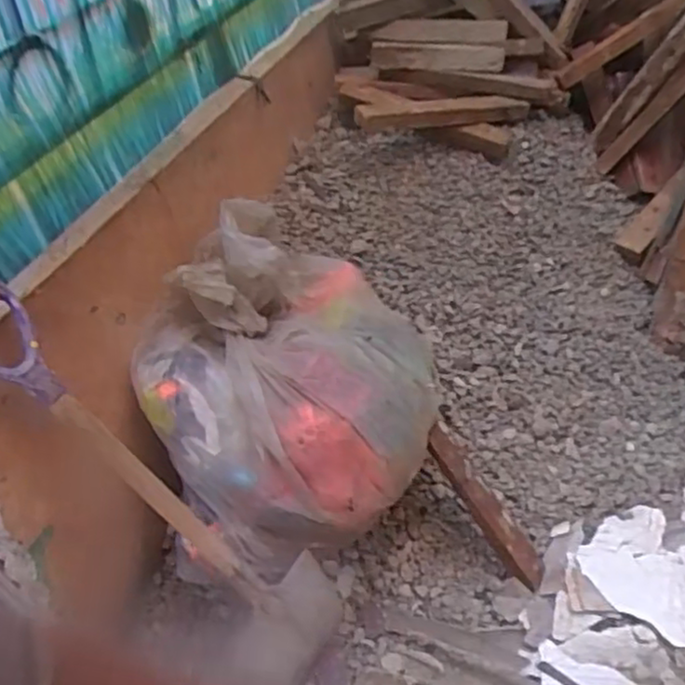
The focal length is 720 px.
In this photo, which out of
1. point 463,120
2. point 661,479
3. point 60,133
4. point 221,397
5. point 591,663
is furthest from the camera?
point 463,120

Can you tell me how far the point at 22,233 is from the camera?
1039mm

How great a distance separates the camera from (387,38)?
6.308ft

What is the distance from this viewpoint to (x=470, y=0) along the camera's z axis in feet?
5.948

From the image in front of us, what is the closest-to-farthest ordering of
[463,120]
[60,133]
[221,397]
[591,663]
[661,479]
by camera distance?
1. [60,133]
2. [221,397]
3. [591,663]
4. [661,479]
5. [463,120]

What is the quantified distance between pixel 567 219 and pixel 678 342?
0.403m

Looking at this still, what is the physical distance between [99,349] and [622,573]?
1.087 meters

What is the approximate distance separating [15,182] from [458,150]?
1082 mm

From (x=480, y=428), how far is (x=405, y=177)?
0.632 m

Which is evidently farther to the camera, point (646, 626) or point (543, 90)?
point (543, 90)

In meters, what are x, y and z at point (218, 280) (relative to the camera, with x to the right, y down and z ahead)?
(-0.213, -0.106, 1.234)

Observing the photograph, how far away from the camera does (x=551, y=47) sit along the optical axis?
1.860 m

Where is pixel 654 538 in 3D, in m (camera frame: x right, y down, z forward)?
(0.647, 0.406, 1.491)

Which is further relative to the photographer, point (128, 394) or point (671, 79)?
point (671, 79)

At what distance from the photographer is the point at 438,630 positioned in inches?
55.95

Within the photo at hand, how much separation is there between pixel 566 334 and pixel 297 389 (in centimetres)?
81.4

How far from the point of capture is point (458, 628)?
4.669ft

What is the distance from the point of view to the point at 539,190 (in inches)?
70.76

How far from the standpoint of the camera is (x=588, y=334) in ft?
5.674

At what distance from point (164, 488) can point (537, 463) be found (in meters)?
0.845

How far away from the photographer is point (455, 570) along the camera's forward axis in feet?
4.856

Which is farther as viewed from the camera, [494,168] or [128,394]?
[494,168]

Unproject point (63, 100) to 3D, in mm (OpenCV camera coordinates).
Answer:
(-428, -372, 1105)
